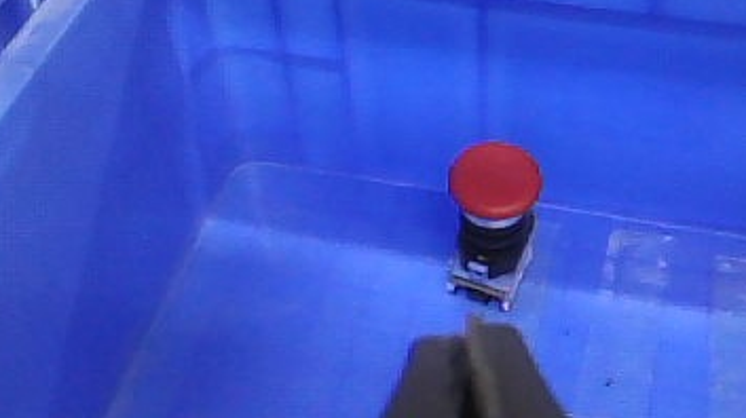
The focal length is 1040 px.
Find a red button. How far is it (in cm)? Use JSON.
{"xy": [493, 176], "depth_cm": 42.7}
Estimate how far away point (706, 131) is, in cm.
45.2
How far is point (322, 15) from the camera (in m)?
0.454
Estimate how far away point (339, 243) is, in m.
0.500
